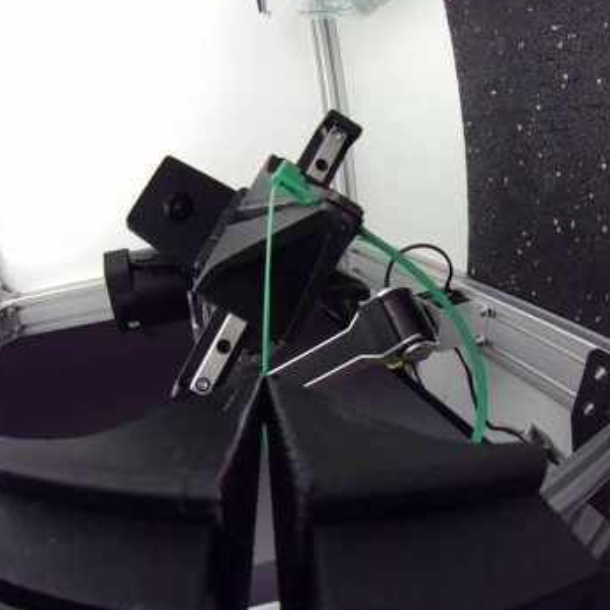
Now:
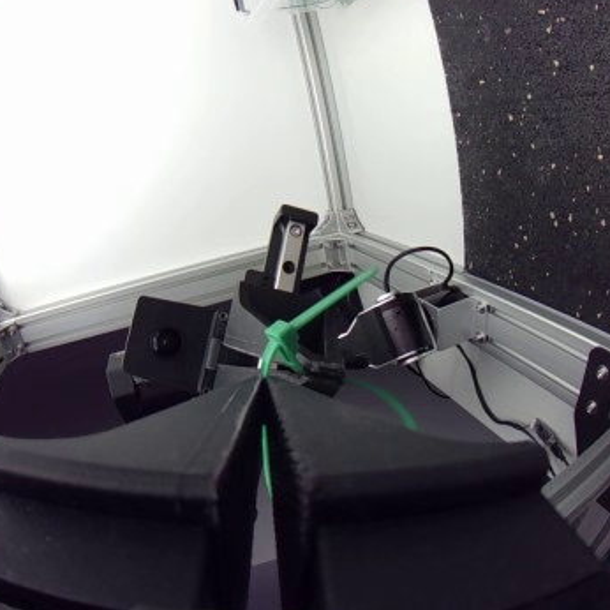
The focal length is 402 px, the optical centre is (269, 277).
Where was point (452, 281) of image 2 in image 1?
[453, 284]
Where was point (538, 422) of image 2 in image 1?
[533, 428]
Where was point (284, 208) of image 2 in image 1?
moved
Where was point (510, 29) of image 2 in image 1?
[523, 43]
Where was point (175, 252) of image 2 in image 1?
hidden
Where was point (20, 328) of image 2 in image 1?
[18, 310]
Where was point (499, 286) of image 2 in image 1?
[500, 291]
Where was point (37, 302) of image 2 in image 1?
[38, 285]
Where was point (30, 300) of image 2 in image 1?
[31, 283]
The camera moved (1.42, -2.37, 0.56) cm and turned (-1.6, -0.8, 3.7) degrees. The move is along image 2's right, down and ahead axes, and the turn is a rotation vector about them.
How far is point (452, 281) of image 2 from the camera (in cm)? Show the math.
Match in image 1: (453, 284)
Lens distortion: too large to triangulate
Depth by eye ≈ 47.3 cm
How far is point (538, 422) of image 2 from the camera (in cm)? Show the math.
Match in image 1: (533, 428)
Lens distortion: too large to triangulate
Depth by eye ≈ 39.3 cm
